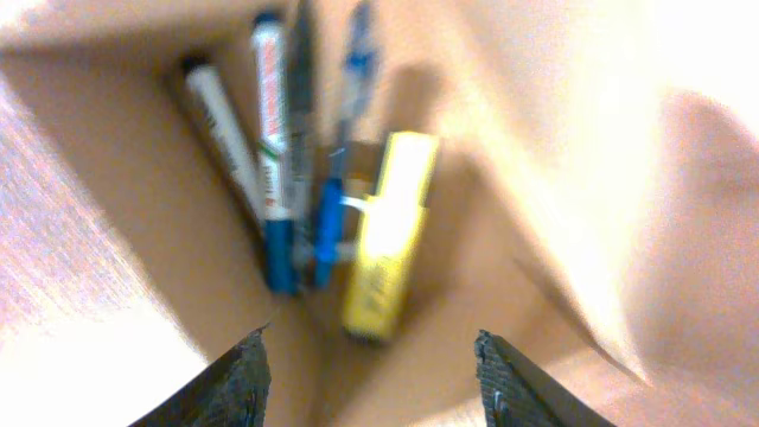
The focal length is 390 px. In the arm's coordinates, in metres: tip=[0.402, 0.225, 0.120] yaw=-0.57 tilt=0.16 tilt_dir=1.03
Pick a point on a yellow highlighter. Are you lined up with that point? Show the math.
Yellow highlighter: at (394, 209)
Going straight down, the gripper lands at: (378, 221)
Error right in the picture ≈ 0.008 m
Error up in the picture ≈ 0.008 m
Picture right, in the arm's axes = (cos(yaw), sin(yaw)) = (cos(-0.57), sin(-0.57)) = (0.842, -0.540)
Picture up, in the arm's axes = (-sin(yaw), cos(yaw)) = (0.540, 0.842)
Move = error right × picture right + error up × picture up = 0.008 × (0.842, -0.540) + 0.008 × (0.540, 0.842) = (0.011, 0.002) m
New position = tip + move = (0.402, 0.225) + (0.011, 0.002) = (0.413, 0.227) m
Distance to move = √(0.011² + 0.002²) = 0.011 m
Lined up (within 0.02 m)? 0.011 < 0.02, so yes
